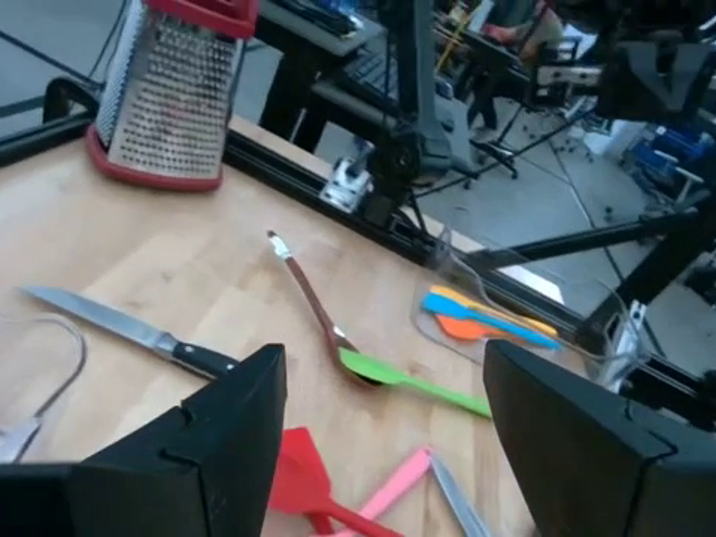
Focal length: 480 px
distance, fingertips to the light green spoon = 35.2 cm
the handle at (340, 513) depth along approach from the gripper tips = 15.1 cm
pre-approach gripper alignment for the handle at (340, 513) = left 0.8 cm; down 20.6 cm
